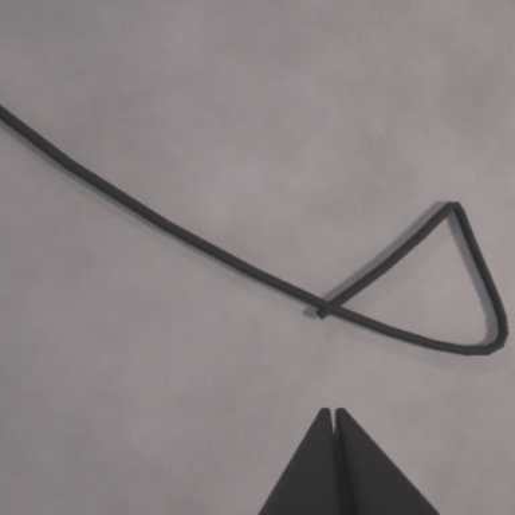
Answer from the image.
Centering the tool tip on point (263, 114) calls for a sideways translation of 0.025 m to the left.
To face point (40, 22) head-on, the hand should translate 0.121 m to the left and 0.130 m up.
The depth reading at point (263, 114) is 0.224 m.
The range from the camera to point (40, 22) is 0.206 m.
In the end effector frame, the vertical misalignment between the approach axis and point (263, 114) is 0.094 m up.
